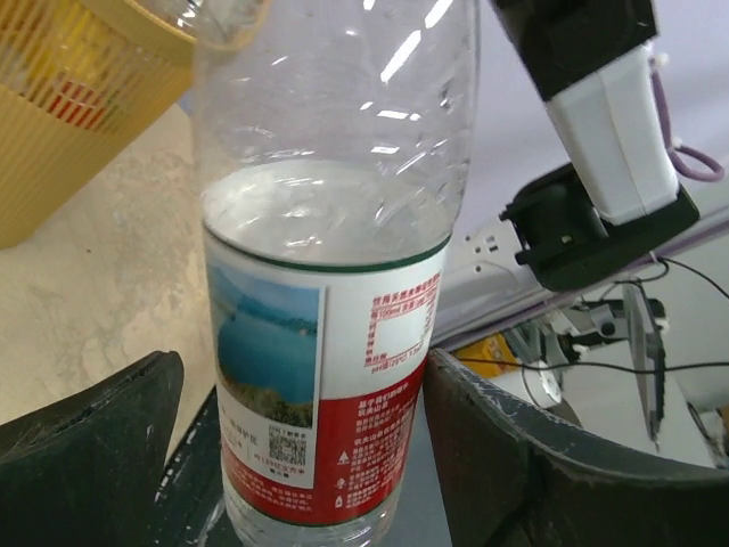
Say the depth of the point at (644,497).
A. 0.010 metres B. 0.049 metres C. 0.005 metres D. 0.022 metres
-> B. 0.049 metres
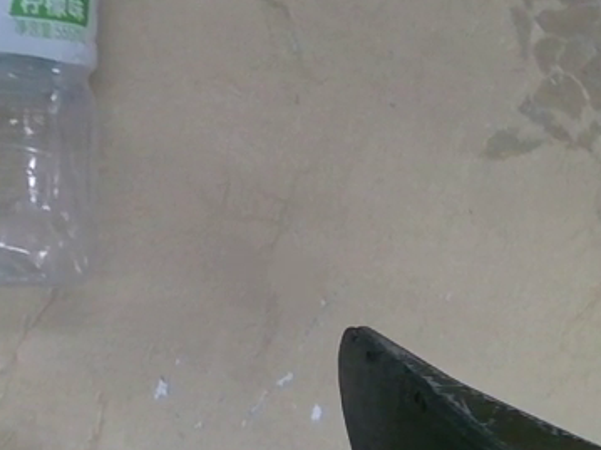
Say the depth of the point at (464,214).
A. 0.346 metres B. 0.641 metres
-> A. 0.346 metres
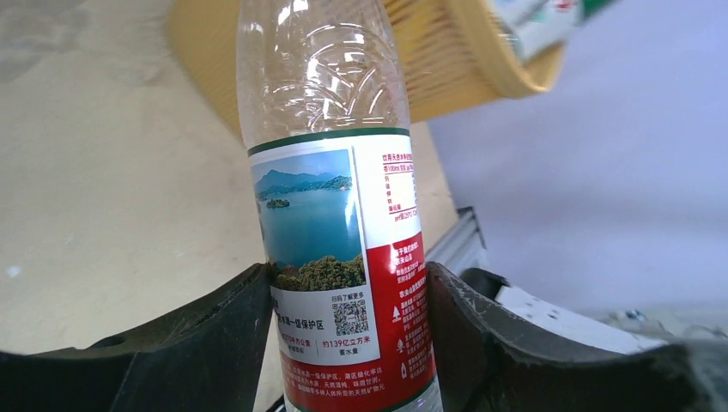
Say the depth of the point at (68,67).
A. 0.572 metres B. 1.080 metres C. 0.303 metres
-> C. 0.303 metres
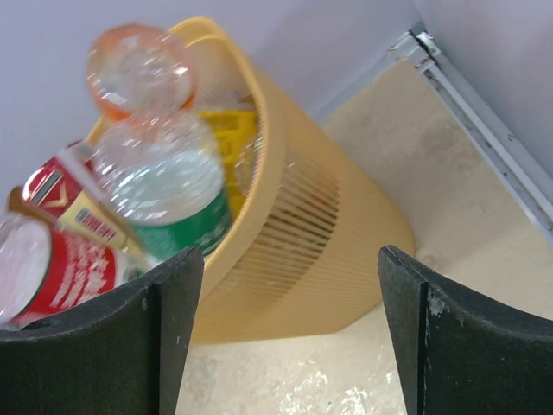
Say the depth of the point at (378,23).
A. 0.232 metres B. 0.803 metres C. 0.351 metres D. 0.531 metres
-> D. 0.531 metres
